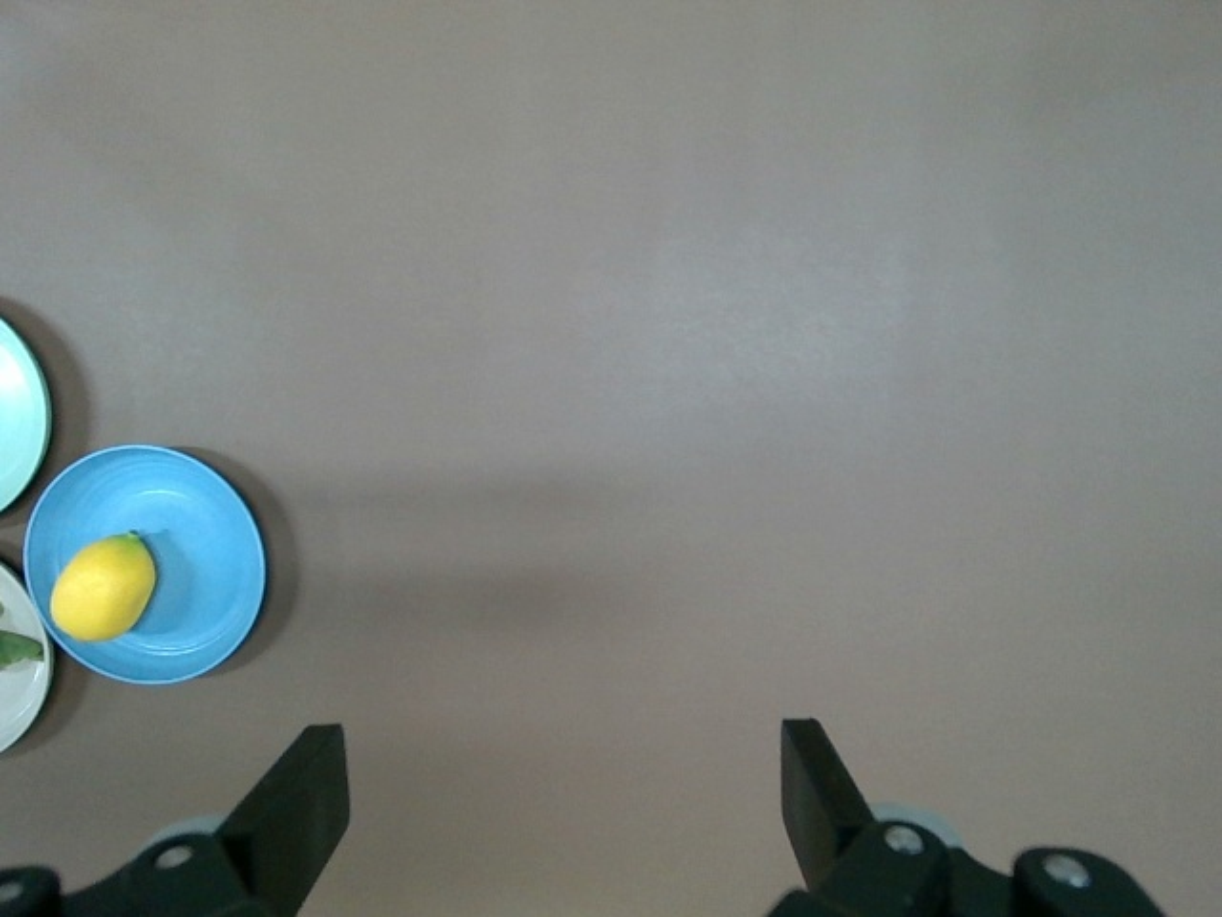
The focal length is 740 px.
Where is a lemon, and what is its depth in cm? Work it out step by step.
Position in the image: (104, 583)
Endpoints: (71, 562), (140, 614)
Size in pixels = √((140 − 71)² + (614 − 562)²) = 86 px
True size ≈ 6.2 cm
Distance from the camera = focal length × true size / size in pixels = 740 × 6.2 / 86 = 53.3 cm
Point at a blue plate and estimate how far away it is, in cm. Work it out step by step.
Position in the image: (207, 556)
Endpoints: (23, 565), (266, 565)
Size in pixels = 266 − 23 = 243 px
True size ≈ 19.5 cm
Distance from the camera = focal length × true size / size in pixels = 740 × 19.5 / 243 = 59.4 cm
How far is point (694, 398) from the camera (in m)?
0.59
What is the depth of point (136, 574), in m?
0.57
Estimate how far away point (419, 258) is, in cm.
58.9
